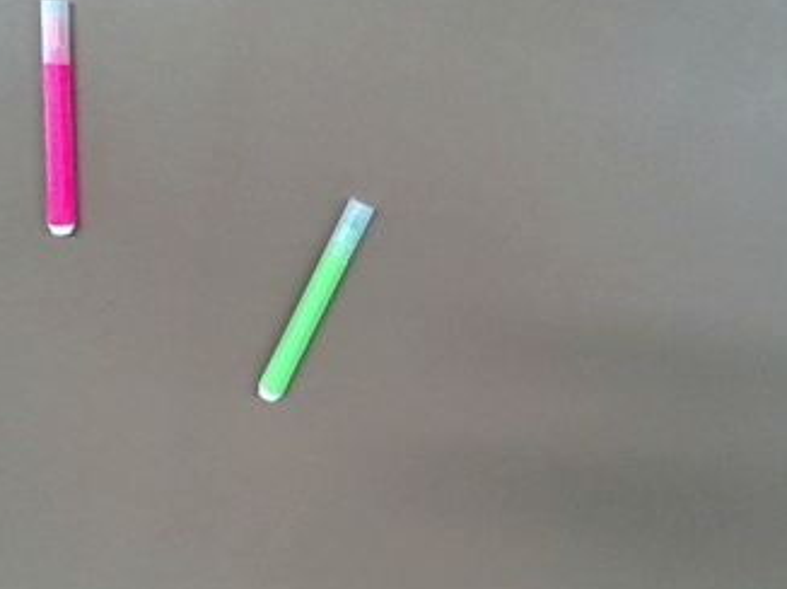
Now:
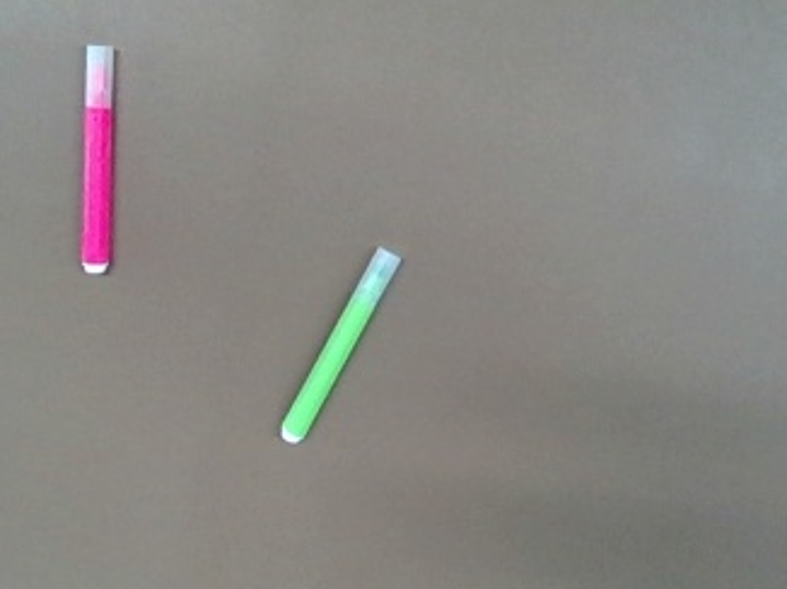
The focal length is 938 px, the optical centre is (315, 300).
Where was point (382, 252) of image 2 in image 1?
[354, 203]
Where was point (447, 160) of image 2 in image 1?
[418, 105]
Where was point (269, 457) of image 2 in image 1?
[248, 417]
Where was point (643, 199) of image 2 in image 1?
[622, 139]
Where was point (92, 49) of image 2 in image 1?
[47, 3]
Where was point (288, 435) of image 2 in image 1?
[266, 394]
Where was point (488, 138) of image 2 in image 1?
[460, 81]
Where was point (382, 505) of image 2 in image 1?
[365, 462]
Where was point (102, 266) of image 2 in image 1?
[68, 228]
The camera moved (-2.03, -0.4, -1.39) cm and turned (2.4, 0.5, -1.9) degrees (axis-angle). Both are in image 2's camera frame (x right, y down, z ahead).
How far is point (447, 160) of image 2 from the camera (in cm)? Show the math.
Same point in image 1: (418, 105)
Lens distortion: small
With the camera's turn undone = (418, 105) rotated by (-2.4, -0.5, 1.9) degrees = (415, 149)
Disparity in x = 415 - 447 = -32 px
Pixels from centre = 415 - 315 = 100 px
Depth = (focal length × move right - pixels from centre × move ahead) / disparity = (938 × (-2.03) - 100 × (-1.39)) / (-32) = (-1904.14 - (-139)) / (-32) = -1765.14 / (-32) = 55.2 cm
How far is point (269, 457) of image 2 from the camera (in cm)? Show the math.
Same point in image 1: (248, 417)
Lens distortion: small
With the camera's turn undone = (248, 417) rotated by (-2.4, -0.5, 1.9) degrees = (235, 455)
Disparity in x = 235 - 269 = -34 px
Pixels from centre = 235 - 315 = -80 px
Depth = (focal length × move right - pixels from centre × move ahead) / disparity = (938 × (-2.03) - (-80) × (-1.39)) / (-34) = (-1904.14 - 111.2) / (-34) = -2015.34 / (-34) = 59.3 cm
